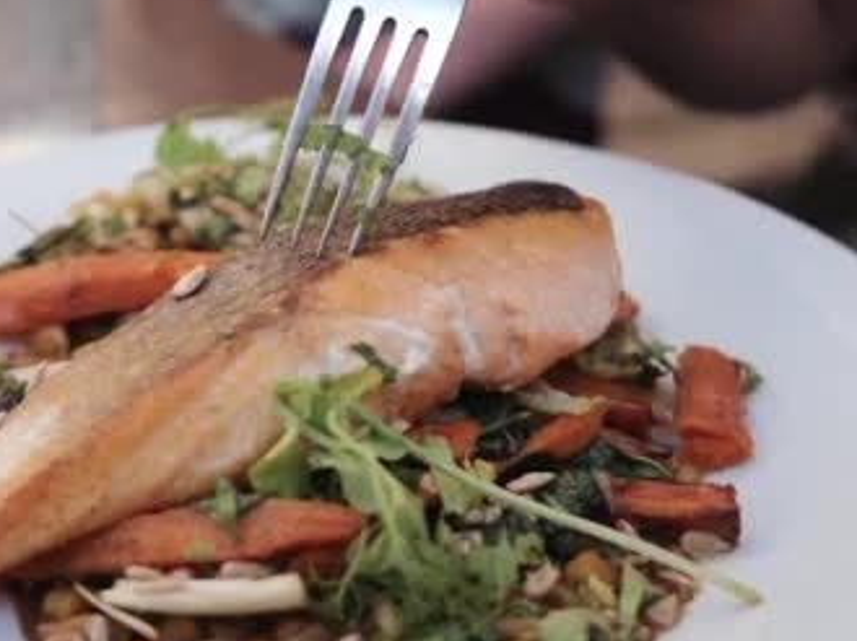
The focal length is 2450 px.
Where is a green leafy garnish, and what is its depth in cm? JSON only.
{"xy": [385, 491], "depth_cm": 42.8}
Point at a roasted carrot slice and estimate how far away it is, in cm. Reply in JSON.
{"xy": [201, 538], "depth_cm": 43.3}
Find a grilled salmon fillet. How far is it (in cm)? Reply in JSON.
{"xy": [263, 338], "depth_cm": 45.1}
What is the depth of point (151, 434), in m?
0.44
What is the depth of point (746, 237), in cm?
54.5
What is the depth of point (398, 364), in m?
0.46
